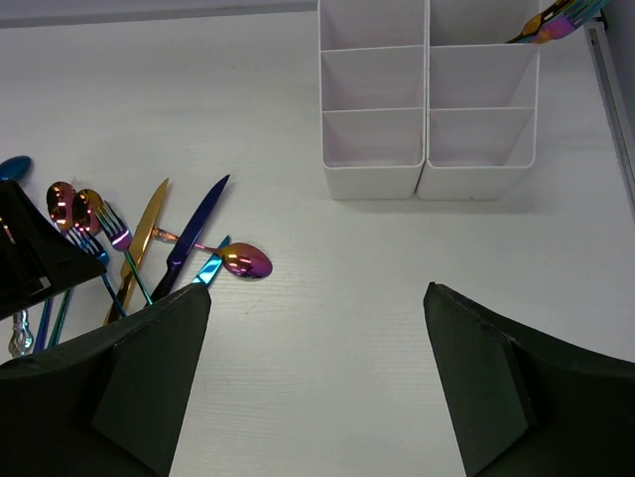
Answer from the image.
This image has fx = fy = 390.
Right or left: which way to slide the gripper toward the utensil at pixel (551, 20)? Right
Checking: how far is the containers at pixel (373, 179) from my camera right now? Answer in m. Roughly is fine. Approximately 0.38 meters
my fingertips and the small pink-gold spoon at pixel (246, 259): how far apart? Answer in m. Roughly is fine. Approximately 0.26 meters
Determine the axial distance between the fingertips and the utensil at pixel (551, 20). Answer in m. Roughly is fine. Approximately 0.25 meters
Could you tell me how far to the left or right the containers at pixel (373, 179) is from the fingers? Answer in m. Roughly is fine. 0.06 meters to the right
